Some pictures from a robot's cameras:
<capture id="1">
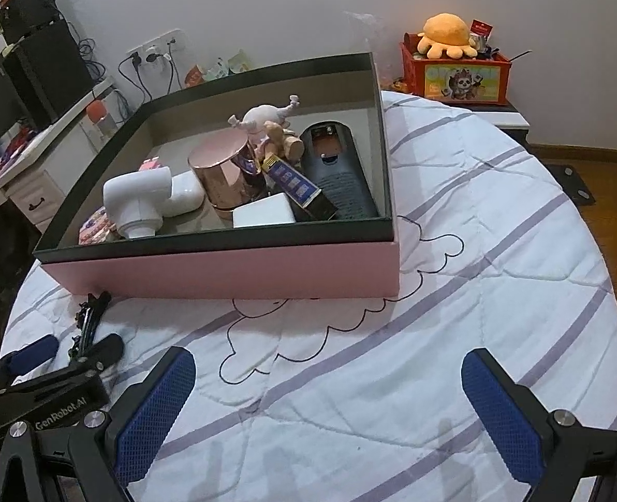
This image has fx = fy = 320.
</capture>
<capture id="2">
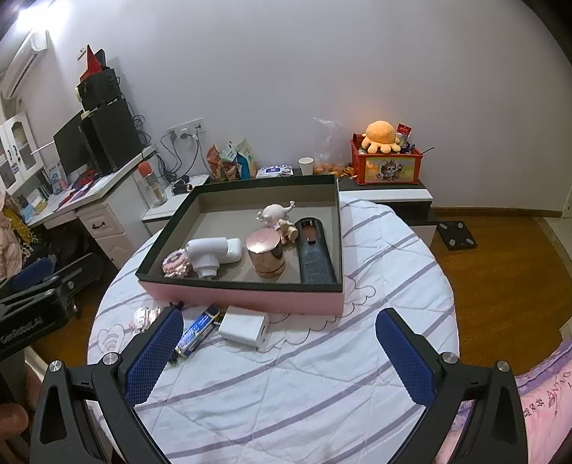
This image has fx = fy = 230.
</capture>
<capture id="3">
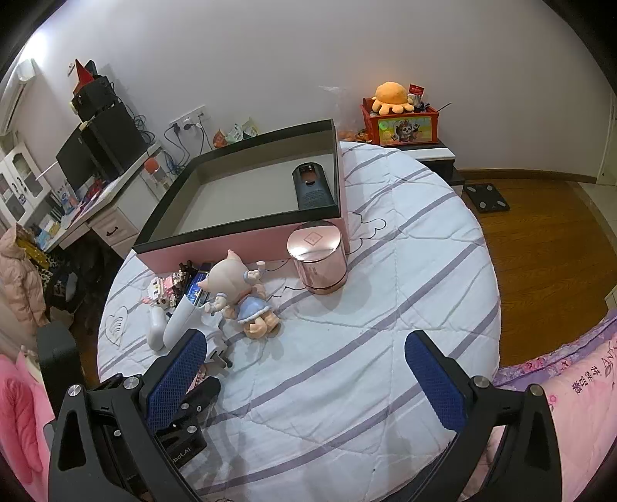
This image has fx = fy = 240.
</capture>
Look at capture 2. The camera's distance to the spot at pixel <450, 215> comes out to 135.5 cm.
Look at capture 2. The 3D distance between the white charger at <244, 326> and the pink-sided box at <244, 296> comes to 3.5 cm.
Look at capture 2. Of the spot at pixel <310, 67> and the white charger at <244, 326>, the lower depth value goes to the white charger at <244, 326>.
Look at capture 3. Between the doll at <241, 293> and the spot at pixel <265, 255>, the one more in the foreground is the doll at <241, 293>.
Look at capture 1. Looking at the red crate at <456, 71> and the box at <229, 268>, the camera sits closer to the box.
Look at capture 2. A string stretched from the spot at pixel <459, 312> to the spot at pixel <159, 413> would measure 122.7 cm.
